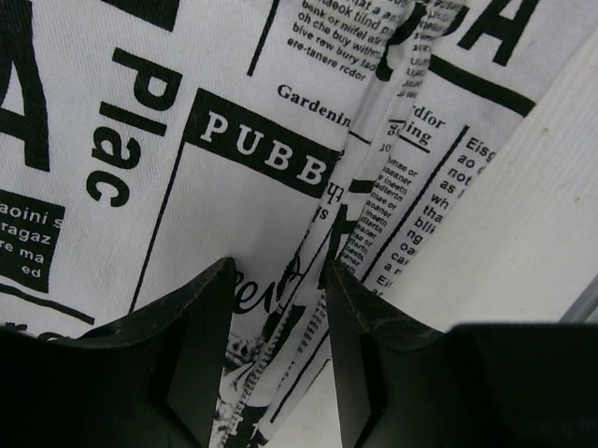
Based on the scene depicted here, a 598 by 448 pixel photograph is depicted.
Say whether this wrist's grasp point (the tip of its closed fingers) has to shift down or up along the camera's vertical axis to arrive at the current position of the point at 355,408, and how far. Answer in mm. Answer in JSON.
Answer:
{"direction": "down", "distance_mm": 25}

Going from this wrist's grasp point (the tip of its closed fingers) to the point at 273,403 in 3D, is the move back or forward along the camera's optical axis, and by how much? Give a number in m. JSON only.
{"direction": "forward", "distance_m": 0.031}

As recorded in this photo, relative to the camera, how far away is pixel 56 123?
0.129 meters

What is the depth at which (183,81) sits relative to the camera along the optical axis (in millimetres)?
124

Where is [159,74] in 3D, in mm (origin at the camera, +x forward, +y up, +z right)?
(123, 52, -45)

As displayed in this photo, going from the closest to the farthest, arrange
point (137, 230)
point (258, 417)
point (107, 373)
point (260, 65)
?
point (107, 373), point (260, 65), point (137, 230), point (258, 417)

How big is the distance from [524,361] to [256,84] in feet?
0.375

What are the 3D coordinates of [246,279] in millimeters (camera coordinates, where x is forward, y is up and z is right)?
(155, -22, -19)

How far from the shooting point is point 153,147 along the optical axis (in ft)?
0.437

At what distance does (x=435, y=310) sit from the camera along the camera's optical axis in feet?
0.593

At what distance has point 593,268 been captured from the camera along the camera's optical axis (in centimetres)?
17.6

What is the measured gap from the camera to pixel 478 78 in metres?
0.123

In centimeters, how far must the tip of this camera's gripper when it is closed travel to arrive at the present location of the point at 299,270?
0.9

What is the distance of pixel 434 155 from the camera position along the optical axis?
13.5 centimetres

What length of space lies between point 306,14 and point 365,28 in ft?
0.063

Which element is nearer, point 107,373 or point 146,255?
point 107,373

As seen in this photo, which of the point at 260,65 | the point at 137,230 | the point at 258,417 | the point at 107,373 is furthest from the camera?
the point at 258,417

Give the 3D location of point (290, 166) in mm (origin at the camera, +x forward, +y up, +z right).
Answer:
(135, 22, -1)

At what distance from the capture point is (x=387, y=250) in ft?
0.502

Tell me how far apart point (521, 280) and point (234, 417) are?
0.156 metres

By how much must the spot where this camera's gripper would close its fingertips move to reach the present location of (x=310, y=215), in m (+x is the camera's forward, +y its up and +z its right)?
(-0.006, 0.022, 0.013)

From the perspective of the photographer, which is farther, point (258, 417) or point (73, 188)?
point (258, 417)

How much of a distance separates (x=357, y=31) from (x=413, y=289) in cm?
11.6

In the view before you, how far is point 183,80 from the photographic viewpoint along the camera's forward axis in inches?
4.87

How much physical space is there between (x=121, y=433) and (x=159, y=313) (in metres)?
0.031
